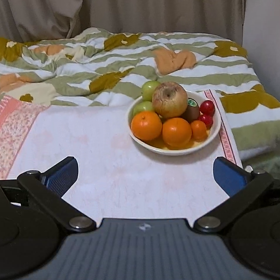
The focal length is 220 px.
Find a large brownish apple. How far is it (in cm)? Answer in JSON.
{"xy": [169, 100], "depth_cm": 41.2}
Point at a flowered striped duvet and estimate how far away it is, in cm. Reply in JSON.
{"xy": [97, 68], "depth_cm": 108.9}
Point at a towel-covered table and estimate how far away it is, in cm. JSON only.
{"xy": [97, 150], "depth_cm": 44.0}
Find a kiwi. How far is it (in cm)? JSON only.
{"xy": [192, 111], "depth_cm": 45.2}
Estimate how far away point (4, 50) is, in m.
1.096
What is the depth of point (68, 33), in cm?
149.8
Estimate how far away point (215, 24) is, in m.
1.485
